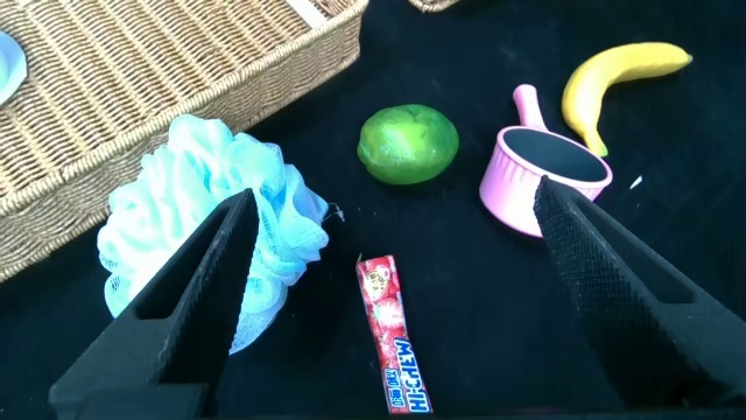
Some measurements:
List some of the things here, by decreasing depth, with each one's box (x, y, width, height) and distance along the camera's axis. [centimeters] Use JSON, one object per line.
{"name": "yellow banana", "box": [563, 42, 129, 114], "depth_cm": 35.5}
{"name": "wicker basket", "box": [0, 0, 367, 281], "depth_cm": 31.9}
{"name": "pink toy pot", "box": [480, 85, 132, 152], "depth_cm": 31.3}
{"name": "green lime", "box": [357, 104, 102, 80], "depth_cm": 28.1}
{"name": "red candy pack", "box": [357, 256, 75, 158], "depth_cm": 25.8}
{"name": "light blue bath pouf", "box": [98, 114, 231, 240], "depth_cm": 20.5}

